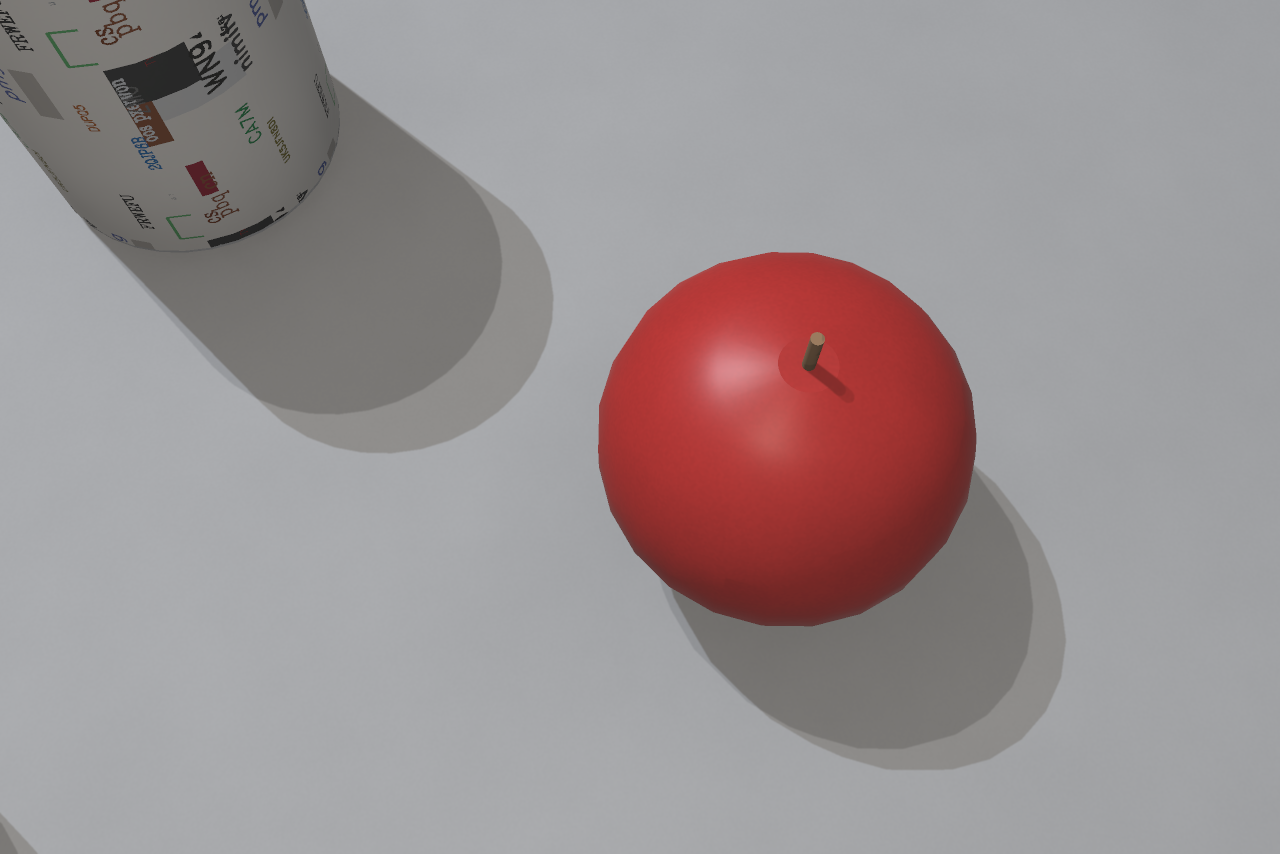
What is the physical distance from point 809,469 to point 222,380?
0.153 m

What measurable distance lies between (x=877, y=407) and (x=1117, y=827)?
11.3 centimetres

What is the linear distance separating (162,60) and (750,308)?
128mm

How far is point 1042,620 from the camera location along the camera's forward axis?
0.263m

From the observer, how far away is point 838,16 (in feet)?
1.078

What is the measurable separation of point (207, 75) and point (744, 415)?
135 mm

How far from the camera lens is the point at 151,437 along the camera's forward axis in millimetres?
277

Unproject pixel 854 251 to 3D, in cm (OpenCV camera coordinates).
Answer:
(5.5, -4.5, 29.9)

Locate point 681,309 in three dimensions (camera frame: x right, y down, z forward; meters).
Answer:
(0.008, -0.022, 0.223)

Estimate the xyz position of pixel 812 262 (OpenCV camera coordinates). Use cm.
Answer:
(3.3, -3.2, 22.5)

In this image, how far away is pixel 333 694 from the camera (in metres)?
0.254

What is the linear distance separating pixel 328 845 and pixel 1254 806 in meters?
0.195

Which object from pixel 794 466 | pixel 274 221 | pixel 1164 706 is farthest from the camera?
pixel 274 221

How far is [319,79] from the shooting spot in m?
0.286

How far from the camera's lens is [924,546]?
21.8cm

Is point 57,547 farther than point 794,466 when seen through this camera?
Yes

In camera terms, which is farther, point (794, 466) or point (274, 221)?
point (274, 221)

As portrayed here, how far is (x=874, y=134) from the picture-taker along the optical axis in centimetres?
31.3

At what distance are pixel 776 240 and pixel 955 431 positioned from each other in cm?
9.9

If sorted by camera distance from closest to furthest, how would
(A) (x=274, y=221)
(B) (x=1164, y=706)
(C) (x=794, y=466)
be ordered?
(C) (x=794, y=466), (B) (x=1164, y=706), (A) (x=274, y=221)

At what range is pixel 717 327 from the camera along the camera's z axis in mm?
215

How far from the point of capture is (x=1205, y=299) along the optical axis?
29.6 centimetres

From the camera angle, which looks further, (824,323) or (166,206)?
(166,206)
